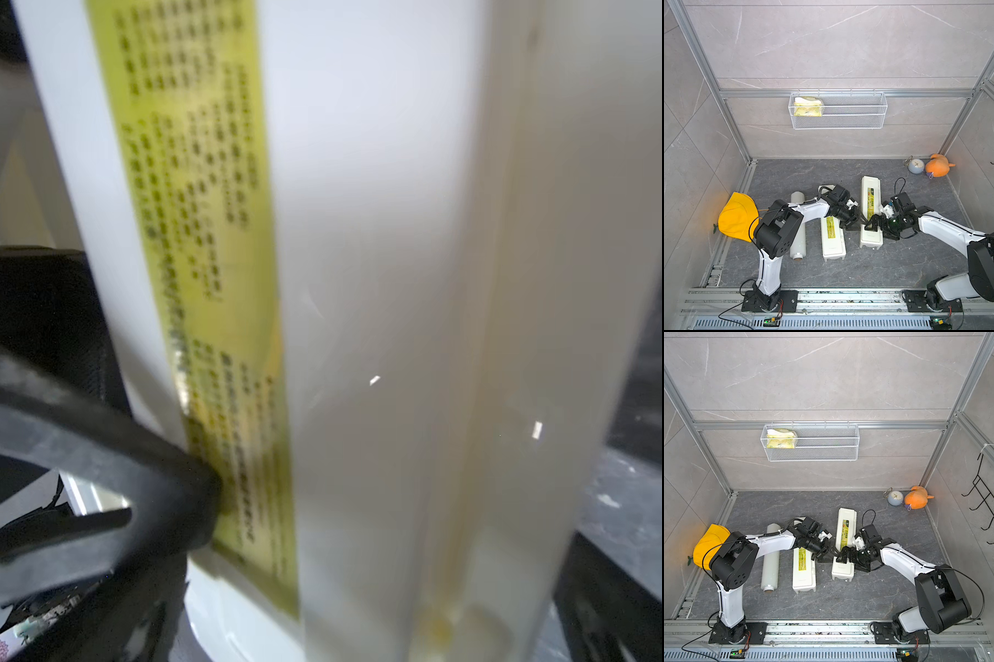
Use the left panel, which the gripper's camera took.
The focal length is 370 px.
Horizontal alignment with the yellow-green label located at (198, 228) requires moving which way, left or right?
left
